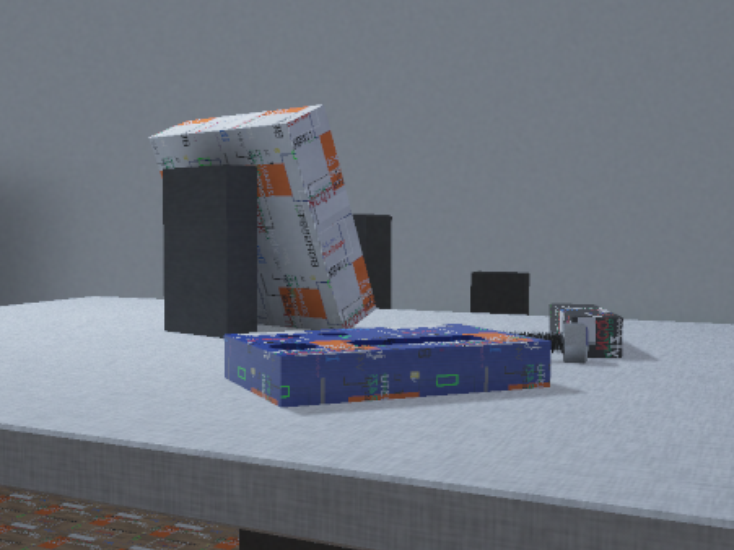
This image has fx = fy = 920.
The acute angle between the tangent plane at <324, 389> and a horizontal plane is 90°.
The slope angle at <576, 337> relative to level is 62°.
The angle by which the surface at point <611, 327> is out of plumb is 0°.
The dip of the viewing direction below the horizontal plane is 3°.
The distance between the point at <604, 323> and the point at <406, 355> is 21.1 cm.
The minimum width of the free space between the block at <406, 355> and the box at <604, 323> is 8.5 cm.
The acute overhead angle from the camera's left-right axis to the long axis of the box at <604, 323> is 87°.
